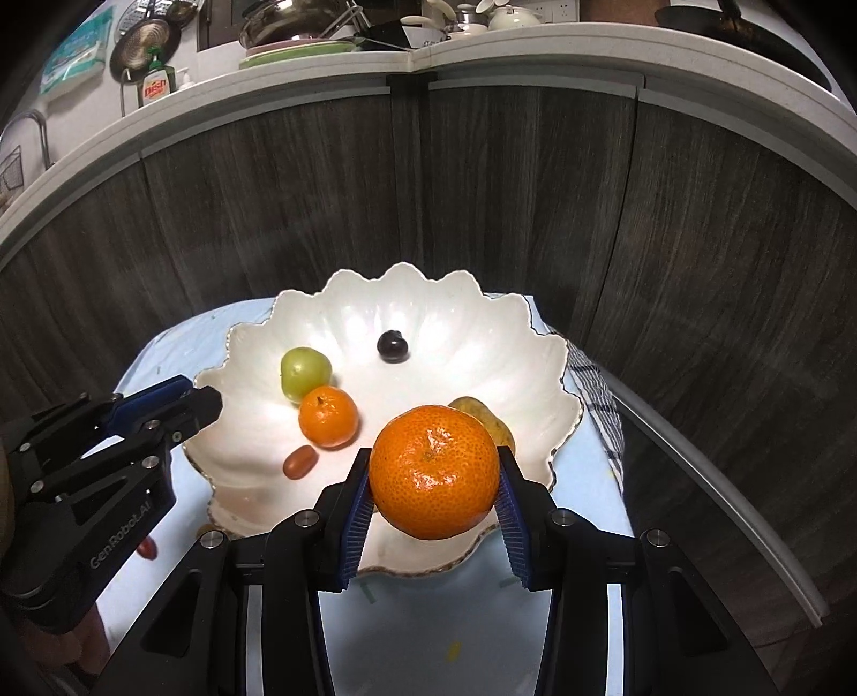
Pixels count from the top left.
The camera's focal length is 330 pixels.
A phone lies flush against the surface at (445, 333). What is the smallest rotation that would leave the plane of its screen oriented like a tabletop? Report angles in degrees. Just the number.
41
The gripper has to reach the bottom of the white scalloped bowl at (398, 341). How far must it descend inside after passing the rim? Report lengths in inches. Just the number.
2.4
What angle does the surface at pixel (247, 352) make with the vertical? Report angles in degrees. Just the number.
30
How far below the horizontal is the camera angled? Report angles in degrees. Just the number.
43
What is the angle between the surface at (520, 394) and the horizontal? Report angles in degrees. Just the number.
48
